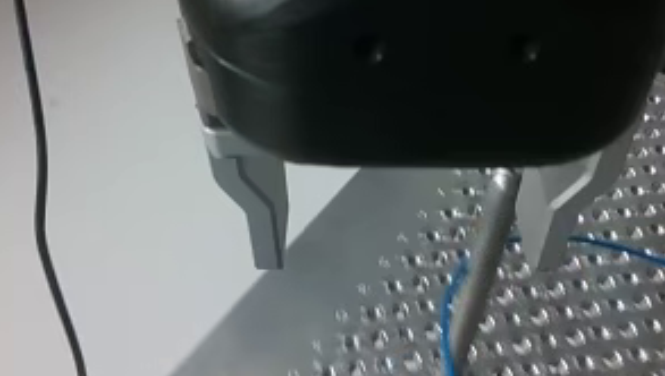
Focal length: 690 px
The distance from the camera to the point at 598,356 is 34.0 cm.
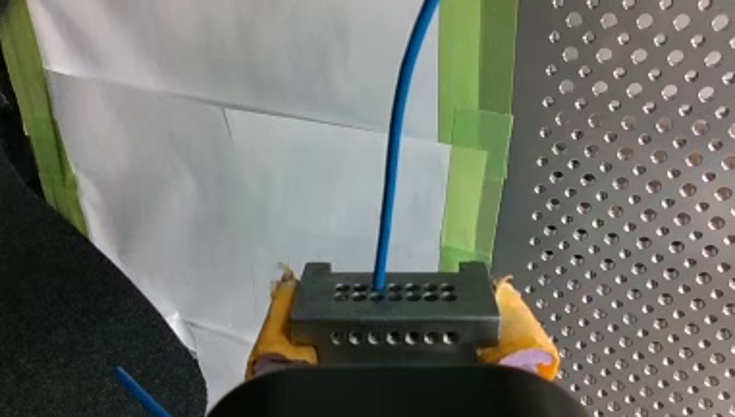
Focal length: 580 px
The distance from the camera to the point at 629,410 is 43.6 cm.
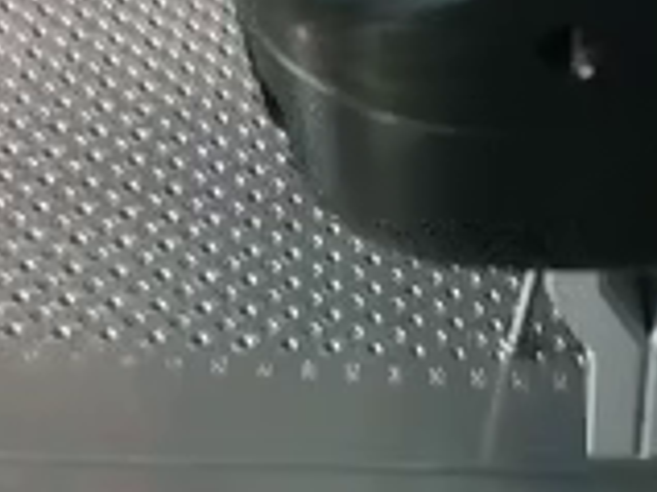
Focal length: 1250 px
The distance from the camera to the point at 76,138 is 69.2 cm.
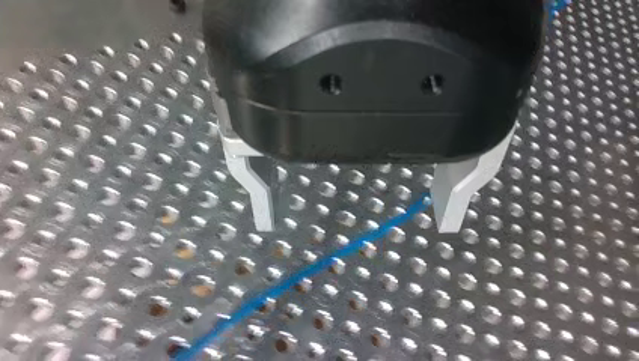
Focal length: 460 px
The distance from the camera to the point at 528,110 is 32.4 cm.
